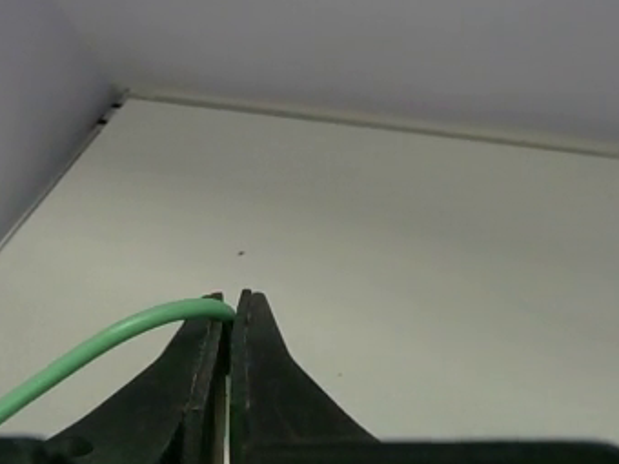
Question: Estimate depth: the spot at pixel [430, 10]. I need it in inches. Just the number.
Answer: 22.4

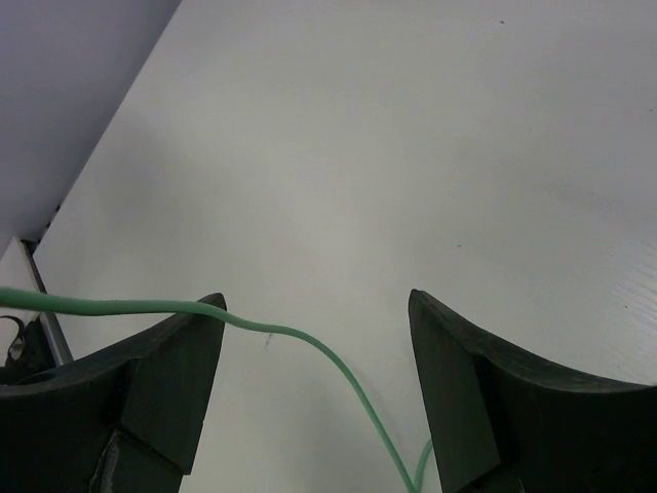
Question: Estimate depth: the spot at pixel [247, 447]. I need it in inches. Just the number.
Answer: 10.9

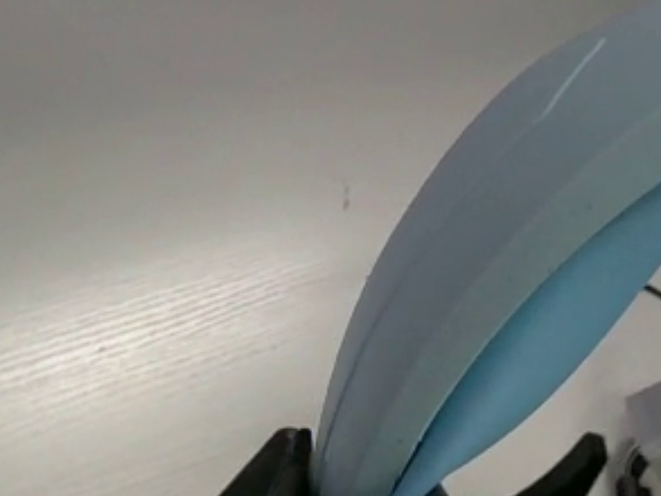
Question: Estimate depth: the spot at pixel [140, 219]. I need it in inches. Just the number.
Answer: 22.4

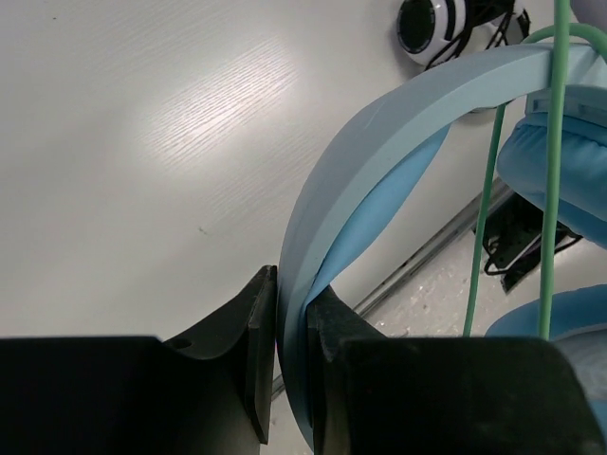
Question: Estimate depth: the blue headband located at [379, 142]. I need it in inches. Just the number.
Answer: 3.7

